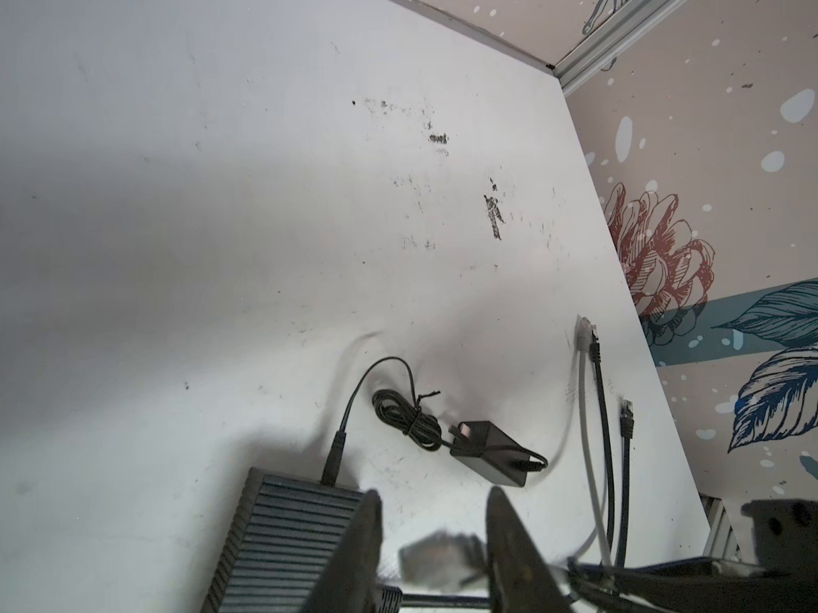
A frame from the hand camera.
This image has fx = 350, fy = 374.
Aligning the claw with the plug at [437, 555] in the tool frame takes 0.2 inches to the right and 6.4 inches down.
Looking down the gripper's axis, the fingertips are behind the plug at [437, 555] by 3.1 inches.
